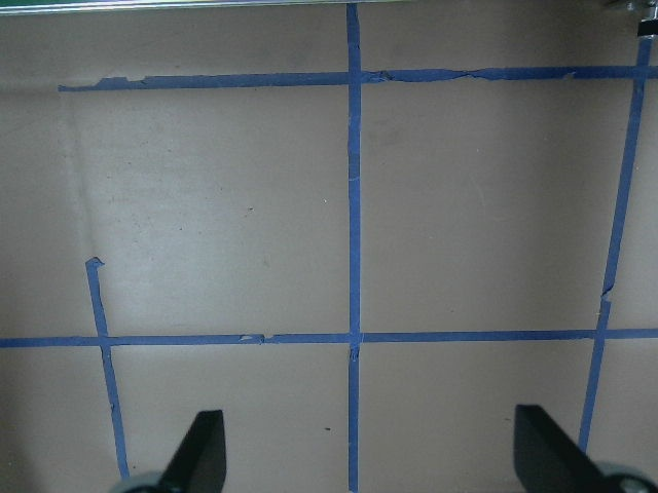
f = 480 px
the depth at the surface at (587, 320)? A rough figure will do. 460 mm
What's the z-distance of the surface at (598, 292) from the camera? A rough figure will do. 452 mm
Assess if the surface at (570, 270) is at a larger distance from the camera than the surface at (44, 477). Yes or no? no
